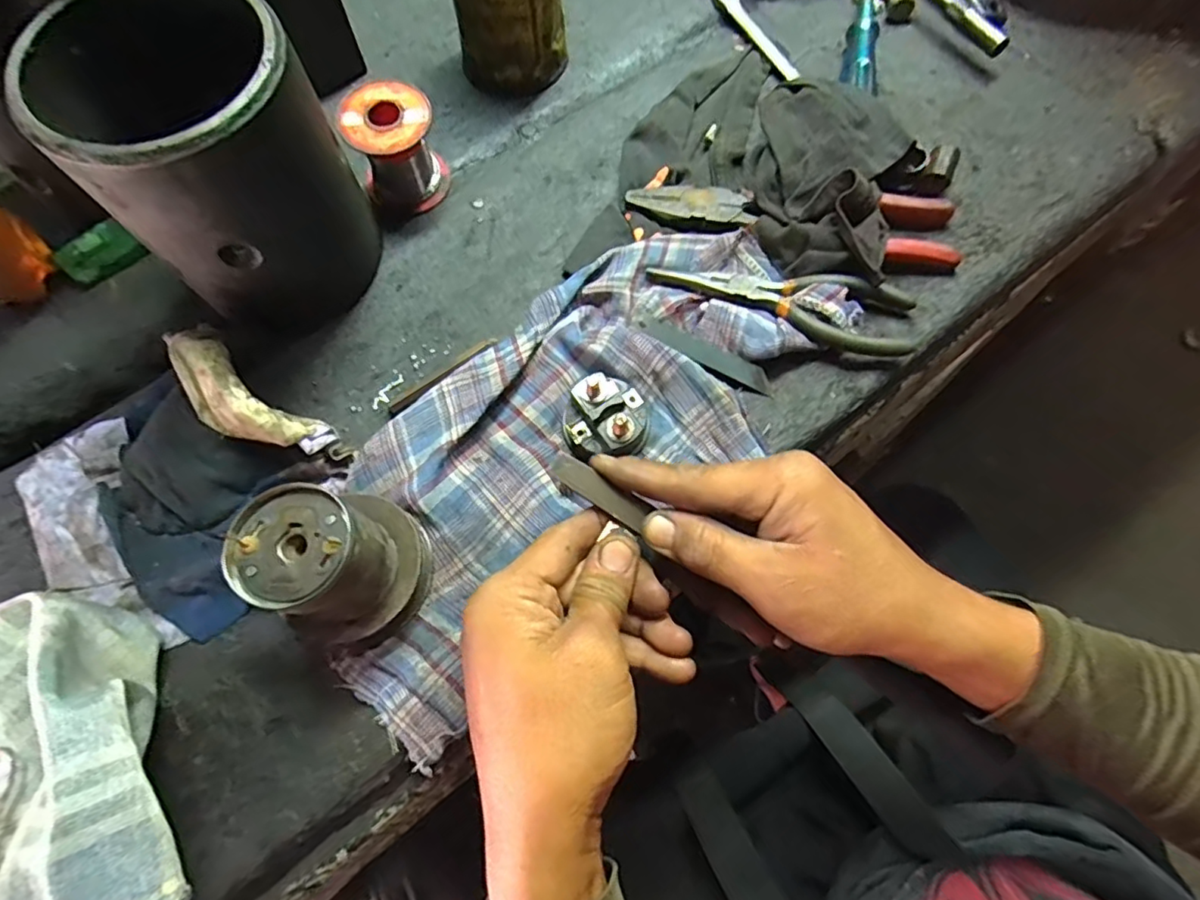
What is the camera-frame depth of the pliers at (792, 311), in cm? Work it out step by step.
Opposite edges: (647, 278), (914, 343)
Actual size parallel to the image plane ≈ 16.1 cm
Apparent size = √((914 - 647)² + (343 - 278)²) = 275 px
Focal length ≈ 590 px
Distance = focal length · actual size / apparent size = 590 · 16.1 / 275 = 34.5 cm
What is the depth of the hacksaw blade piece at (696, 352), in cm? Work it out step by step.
Opposite edges: (638, 321), (770, 388)
Actual size parallel to the image plane ≈ 8.5 cm
Apparent size = √((770 - 638)² + (388 - 321)²) = 148 px
Distance = focal length · actual size / apparent size = 590 · 8.5 / 148 = 33.9 cm
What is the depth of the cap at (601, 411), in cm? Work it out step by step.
Opposite edges: (588, 375), (588, 462)
Actual size parallel to the image plane ≈ 4.6 cm
Apparent size = 462 - 375 = 87 px
Distance = focal length · actual size / apparent size = 590 · 4.6 / 87 = 31.2 cm
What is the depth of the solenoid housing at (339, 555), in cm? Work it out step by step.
Opposite edges: (221, 564), (432, 564)
Actual size parallel to the image plane ≈ 9.5 cm
Apparent size = 432 - 221 = 211 px
Distance = focal length · actual size / apparent size = 590 · 9.5 / 211 = 26.6 cm
